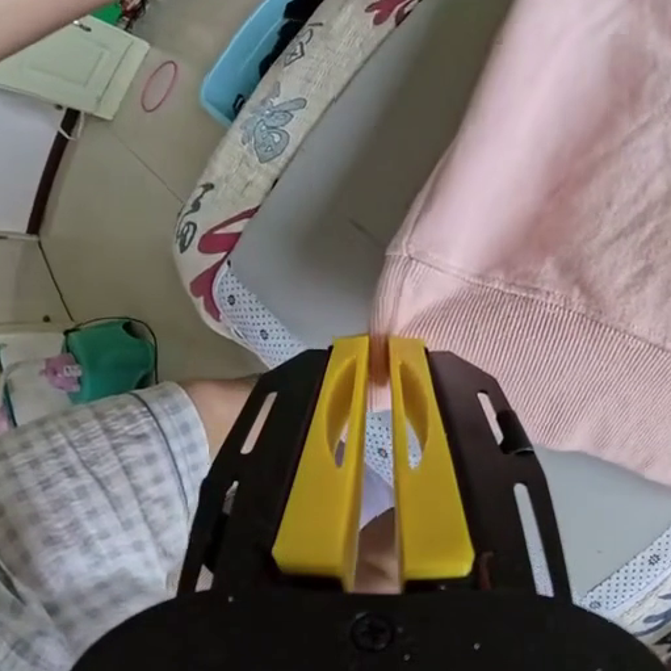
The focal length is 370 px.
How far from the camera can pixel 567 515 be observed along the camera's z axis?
0.208 m

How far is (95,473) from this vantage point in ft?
0.909

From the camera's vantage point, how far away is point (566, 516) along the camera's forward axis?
20.9 cm

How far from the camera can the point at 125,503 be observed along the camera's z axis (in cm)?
28.2

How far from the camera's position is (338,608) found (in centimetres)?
4.7

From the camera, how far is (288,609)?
0.047 meters

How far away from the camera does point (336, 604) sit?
1.86 inches

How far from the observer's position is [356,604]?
0.047 metres

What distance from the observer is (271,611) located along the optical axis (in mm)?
47
